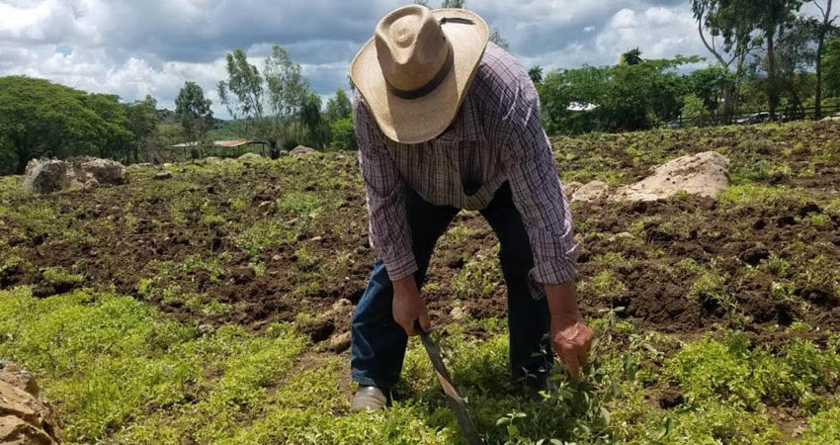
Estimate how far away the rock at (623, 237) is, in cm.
611.3
